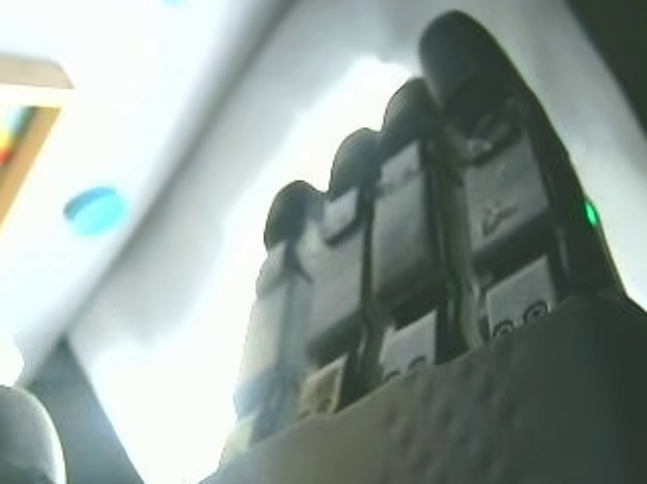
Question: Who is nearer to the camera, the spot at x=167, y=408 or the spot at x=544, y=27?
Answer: the spot at x=544, y=27

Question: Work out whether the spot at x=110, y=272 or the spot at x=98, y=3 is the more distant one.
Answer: the spot at x=110, y=272

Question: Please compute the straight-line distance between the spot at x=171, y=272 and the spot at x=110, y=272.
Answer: 66 mm

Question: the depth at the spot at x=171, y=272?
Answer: 500 mm

